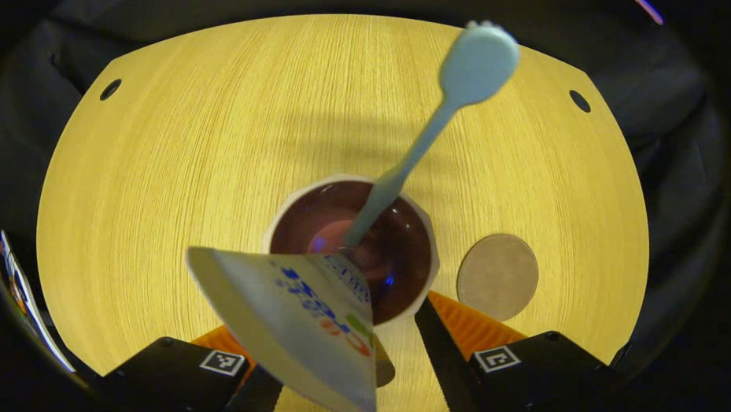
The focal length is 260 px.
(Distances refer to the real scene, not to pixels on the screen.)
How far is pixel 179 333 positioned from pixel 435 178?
331 millimetres

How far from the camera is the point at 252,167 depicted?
0.751ft

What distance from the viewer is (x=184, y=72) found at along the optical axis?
261 mm

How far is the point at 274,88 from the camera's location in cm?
25.5

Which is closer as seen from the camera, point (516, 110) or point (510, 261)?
point (510, 261)

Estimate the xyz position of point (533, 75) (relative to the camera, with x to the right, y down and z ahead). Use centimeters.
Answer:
(29.4, -25.3, 30.6)

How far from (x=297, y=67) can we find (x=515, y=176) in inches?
12.07

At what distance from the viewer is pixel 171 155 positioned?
22.5cm

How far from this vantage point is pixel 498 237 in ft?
0.76

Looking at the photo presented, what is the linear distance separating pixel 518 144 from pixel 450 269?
193mm

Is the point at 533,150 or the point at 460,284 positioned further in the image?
the point at 533,150

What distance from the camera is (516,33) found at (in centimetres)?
33.1

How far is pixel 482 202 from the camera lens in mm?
239

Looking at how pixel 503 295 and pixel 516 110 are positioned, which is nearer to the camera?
pixel 503 295

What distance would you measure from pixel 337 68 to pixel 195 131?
19.3cm

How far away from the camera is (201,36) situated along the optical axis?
0.29 meters

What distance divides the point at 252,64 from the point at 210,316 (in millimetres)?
348

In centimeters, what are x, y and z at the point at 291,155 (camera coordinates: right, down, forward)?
(-7.3, -5.6, 23.5)

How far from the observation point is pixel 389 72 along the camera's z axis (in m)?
0.27

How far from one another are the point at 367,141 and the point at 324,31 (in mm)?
242

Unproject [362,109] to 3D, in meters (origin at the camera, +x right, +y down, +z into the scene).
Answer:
(-0.003, -0.119, 0.256)
